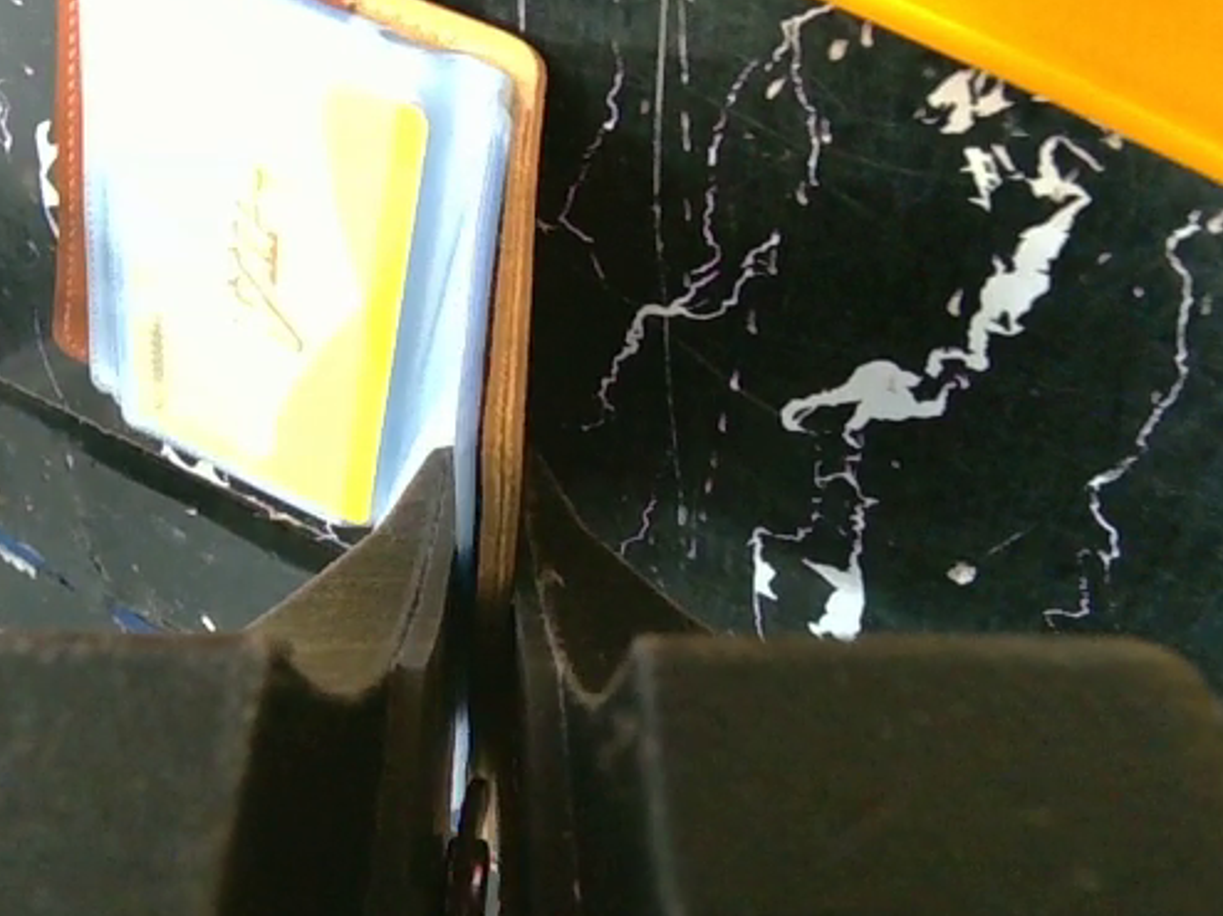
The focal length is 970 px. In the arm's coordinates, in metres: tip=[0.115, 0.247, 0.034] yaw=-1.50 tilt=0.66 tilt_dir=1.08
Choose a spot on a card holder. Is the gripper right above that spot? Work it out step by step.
Card holder: at (117, 211)
Spot straight below the gripper: (558, 408)
Offset right in the picture ≈ -0.086 m
Offset up in the picture ≈ 0.022 m
Picture right, in the arm's axes = (cos(yaw), sin(yaw)) = (cos(-1.50), sin(-1.50)) = (0.071, -0.997)
Picture up, in the arm's axes = (-sin(yaw), cos(yaw)) = (0.997, 0.071)
Move = offset right × picture right + offset up × picture up = -0.086 × (0.071, -0.997) + 0.022 × (0.997, 0.071) = (0.016, 0.087) m
Goal = tip + move = (0.115, 0.247) + (0.016, 0.087) = (0.131, 0.334) m
Distance to move = √(0.016² + 0.087²) = 0.088 m
Lined up (within 0.02 m)? 0.088 ≥ 0.02, so no
